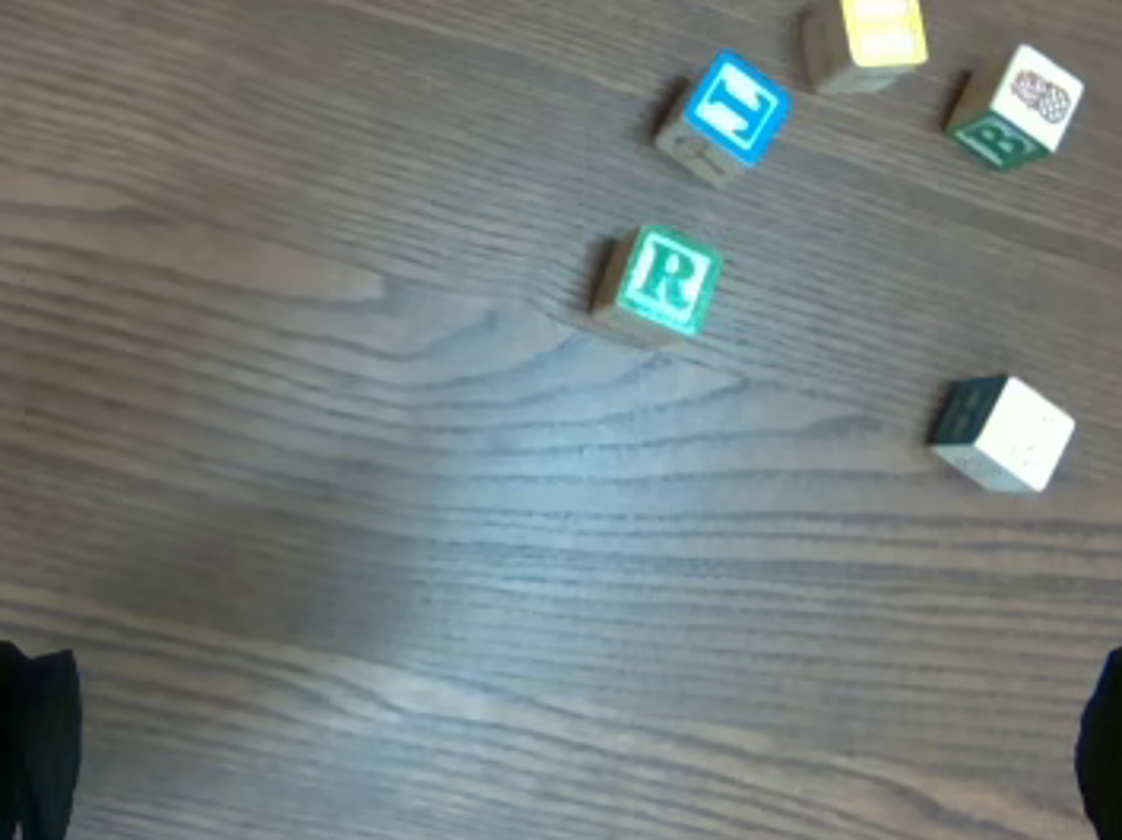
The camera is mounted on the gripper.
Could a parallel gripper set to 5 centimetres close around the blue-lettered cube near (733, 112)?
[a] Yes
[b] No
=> [a] Yes
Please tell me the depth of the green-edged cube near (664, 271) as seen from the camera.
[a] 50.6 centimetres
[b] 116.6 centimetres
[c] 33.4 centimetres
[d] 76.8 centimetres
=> [c] 33.4 centimetres
